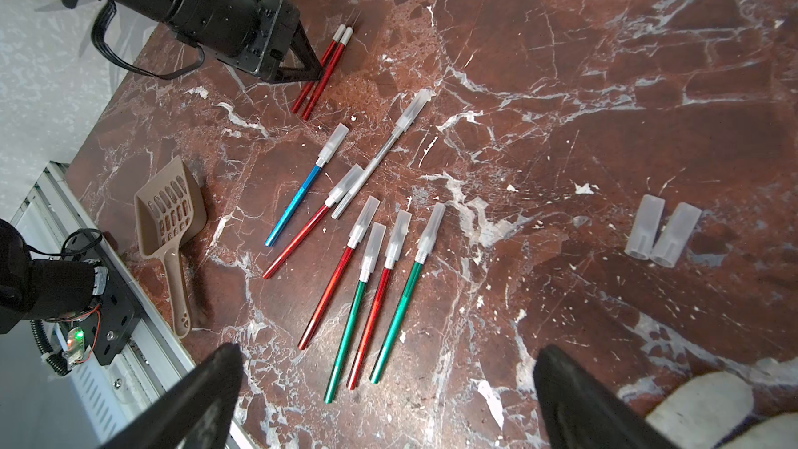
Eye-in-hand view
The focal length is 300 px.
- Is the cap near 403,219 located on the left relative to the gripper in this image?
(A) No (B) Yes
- (A)
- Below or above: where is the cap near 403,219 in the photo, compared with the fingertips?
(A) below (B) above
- (B)
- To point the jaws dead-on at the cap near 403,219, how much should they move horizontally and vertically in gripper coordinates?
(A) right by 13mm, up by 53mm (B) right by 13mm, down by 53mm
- (B)
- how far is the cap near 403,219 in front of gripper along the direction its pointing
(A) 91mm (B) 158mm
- (B)
